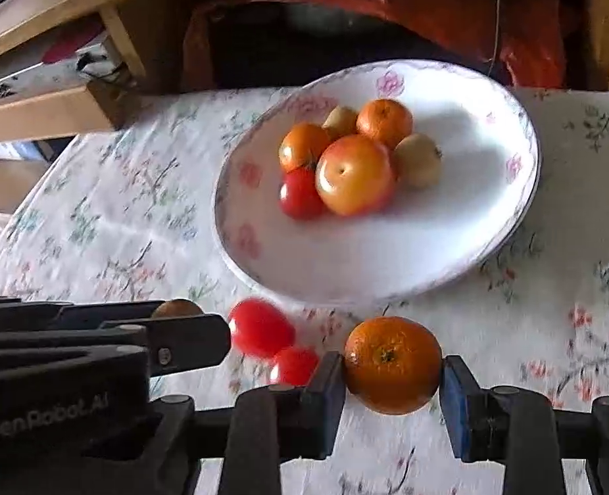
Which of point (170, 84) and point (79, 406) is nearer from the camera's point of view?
point (79, 406)

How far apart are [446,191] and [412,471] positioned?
0.497 feet

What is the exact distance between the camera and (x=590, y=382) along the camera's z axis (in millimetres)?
183

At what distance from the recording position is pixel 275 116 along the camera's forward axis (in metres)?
0.32

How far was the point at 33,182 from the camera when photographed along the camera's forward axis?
728 mm

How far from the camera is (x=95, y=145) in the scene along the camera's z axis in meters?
0.44

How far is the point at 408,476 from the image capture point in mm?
193

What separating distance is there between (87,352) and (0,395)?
0.03 m

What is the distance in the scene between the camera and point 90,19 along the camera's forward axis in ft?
1.52

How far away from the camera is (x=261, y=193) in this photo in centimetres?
30.2

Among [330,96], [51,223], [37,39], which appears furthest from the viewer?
[37,39]

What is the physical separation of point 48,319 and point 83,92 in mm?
314

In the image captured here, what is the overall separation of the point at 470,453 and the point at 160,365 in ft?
0.32

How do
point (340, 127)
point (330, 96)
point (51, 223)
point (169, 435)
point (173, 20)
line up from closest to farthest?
point (169, 435)
point (340, 127)
point (330, 96)
point (51, 223)
point (173, 20)

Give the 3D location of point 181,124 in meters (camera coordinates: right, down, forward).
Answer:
(-0.110, -0.106, 0.411)

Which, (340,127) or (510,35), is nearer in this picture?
(340,127)

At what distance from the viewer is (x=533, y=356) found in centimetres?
20.2

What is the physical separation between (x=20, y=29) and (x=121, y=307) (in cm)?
35.2

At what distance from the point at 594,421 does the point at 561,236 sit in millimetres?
177

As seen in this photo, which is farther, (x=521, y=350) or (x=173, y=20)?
(x=173, y=20)

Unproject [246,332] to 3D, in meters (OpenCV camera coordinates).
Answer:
(-0.029, 0.041, 0.239)

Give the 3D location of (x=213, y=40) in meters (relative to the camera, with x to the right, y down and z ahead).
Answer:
(-0.094, -0.199, 0.442)

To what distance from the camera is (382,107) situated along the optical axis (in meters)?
0.28
